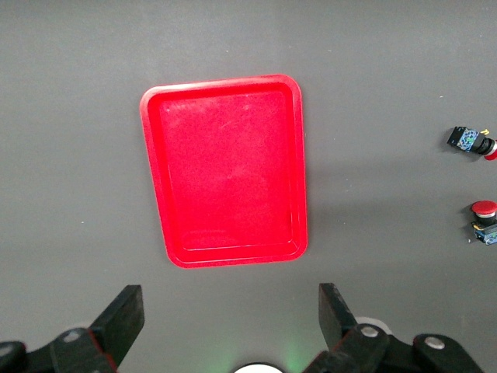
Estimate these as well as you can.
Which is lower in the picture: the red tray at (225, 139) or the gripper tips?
the gripper tips
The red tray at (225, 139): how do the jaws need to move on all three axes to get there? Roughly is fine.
left by 1in, up by 5in and forward by 15in
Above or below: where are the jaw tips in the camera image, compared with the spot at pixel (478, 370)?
above
